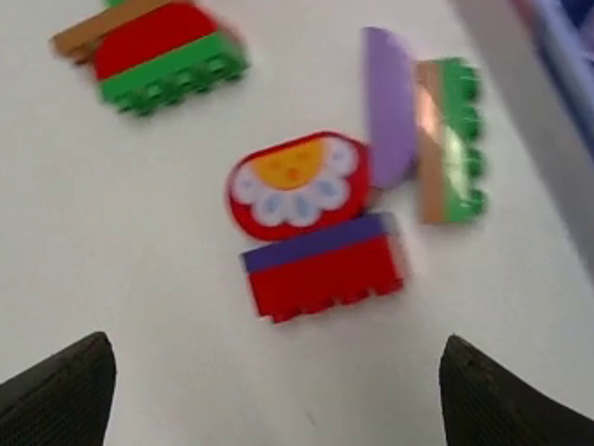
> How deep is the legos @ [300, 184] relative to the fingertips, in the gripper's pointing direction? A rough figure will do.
That'd be 13 centimeters.
